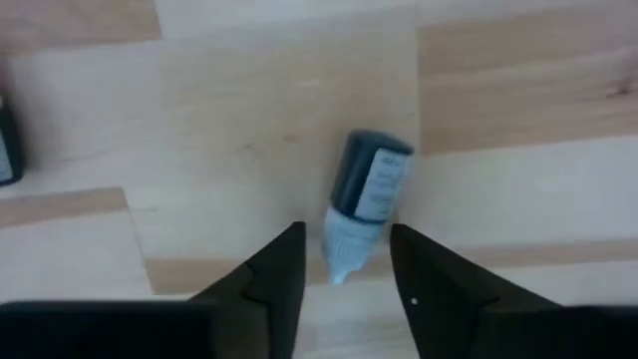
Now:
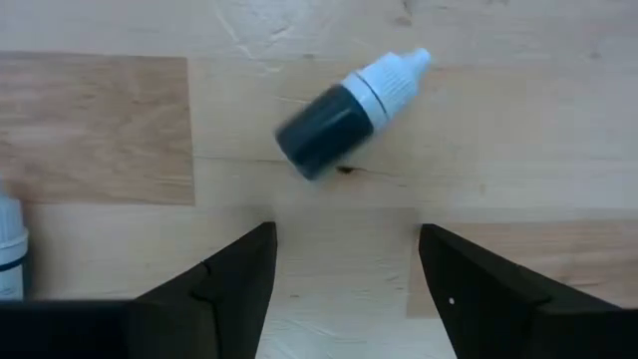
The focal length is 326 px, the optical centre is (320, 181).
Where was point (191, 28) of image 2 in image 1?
out of view
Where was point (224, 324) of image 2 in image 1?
on the gripper
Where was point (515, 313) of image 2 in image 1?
on the gripper
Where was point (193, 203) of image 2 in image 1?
[159, 30]
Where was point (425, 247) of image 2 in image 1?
on the gripper
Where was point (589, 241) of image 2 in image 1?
out of view
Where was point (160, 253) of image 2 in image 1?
[136, 96]
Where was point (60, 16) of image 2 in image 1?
out of view
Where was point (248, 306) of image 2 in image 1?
on the gripper
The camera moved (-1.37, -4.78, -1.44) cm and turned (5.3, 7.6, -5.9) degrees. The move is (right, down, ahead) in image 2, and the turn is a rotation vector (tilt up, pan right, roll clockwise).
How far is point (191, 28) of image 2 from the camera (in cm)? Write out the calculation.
Match in image 1: out of view, so can't triangulate
Depth by eye ≈ 9.4 cm
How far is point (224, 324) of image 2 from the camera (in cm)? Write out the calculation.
Match in image 1: it moves with the camera, so can't triangulate
Depth by eye ≈ 6.3 cm
